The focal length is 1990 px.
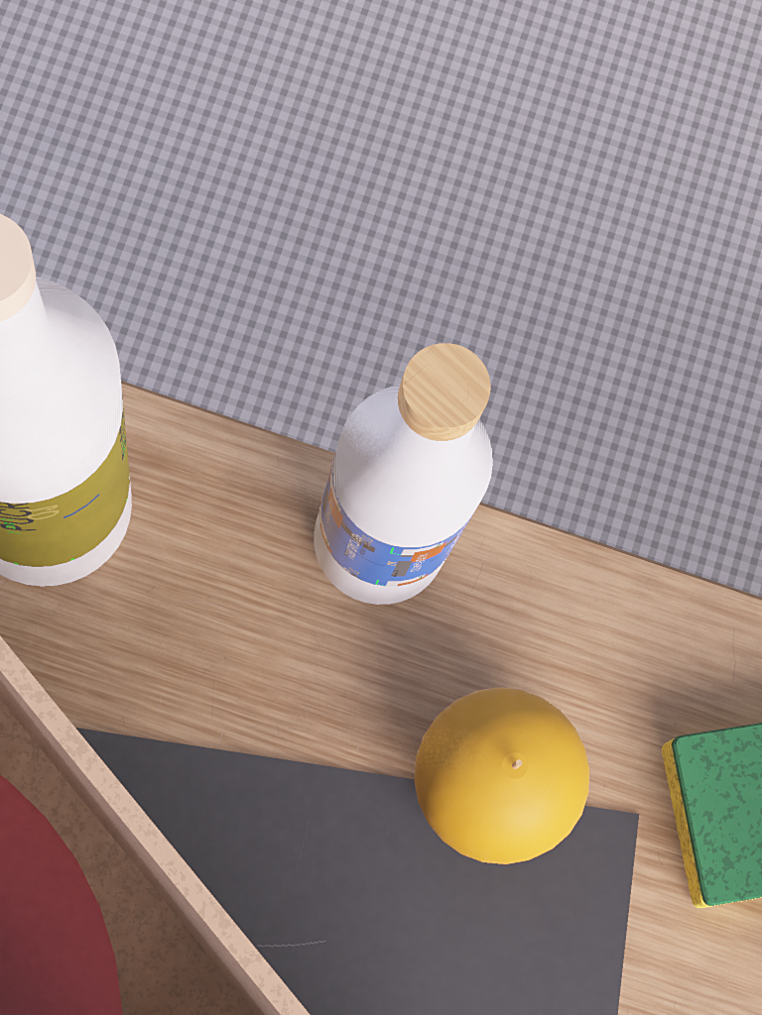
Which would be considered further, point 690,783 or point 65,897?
point 690,783

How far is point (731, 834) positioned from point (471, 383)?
283 millimetres

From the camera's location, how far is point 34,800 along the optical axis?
0.85 metres

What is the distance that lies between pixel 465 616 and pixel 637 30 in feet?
3.02

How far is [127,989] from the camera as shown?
0.84 meters

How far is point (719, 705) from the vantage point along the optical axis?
35.24 inches

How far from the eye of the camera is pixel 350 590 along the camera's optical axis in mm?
879

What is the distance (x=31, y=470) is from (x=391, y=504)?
0.444 ft

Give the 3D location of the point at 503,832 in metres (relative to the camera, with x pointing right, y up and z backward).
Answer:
(0.050, -0.132, -0.811)

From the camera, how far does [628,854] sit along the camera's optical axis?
0.87 m

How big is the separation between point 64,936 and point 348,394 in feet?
2.94

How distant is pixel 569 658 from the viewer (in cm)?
89.3

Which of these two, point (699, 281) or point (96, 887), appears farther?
point (699, 281)

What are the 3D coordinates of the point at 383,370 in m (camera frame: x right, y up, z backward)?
(0.002, 0.109, -1.582)

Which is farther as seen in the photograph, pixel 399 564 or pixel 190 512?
pixel 190 512

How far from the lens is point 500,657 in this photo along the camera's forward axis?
891 millimetres

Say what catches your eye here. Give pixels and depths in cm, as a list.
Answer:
- bottle (406,478): 72.9 cm

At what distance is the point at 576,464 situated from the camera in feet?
5.18
